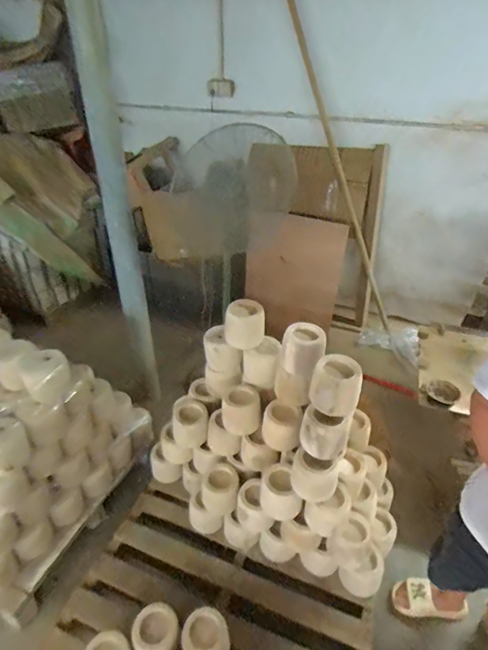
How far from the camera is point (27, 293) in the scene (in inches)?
99.07

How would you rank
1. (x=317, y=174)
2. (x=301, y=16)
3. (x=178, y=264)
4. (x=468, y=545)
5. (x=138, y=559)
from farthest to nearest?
(x=178, y=264), (x=317, y=174), (x=301, y=16), (x=138, y=559), (x=468, y=545)

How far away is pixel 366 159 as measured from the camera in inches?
84.06

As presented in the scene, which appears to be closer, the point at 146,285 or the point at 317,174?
the point at 317,174

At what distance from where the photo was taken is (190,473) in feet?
4.829

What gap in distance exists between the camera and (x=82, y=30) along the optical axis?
1.259m

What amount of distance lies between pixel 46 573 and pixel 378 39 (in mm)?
2560

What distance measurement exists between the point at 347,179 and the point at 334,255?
0.422 m

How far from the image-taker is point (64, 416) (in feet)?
4.255

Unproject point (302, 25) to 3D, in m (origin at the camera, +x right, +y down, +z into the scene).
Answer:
(0.278, -1.410, 1.870)

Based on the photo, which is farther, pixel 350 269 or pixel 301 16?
pixel 350 269

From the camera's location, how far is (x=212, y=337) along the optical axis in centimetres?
139.5

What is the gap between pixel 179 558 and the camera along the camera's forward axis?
1.368m

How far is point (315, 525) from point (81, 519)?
821 millimetres

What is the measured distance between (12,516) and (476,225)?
2.519 m

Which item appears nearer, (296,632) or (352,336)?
(296,632)

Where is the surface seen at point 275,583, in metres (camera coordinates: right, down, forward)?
(0.102, 0.840, 1.291)

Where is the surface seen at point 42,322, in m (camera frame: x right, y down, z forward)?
(-1.313, -0.017, 2.587)

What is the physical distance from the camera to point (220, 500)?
136.3 cm

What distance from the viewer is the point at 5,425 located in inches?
45.97

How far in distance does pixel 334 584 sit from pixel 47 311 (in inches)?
86.89

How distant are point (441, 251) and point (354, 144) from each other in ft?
2.788

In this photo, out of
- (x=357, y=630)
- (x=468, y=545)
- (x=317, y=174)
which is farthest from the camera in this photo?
(x=317, y=174)
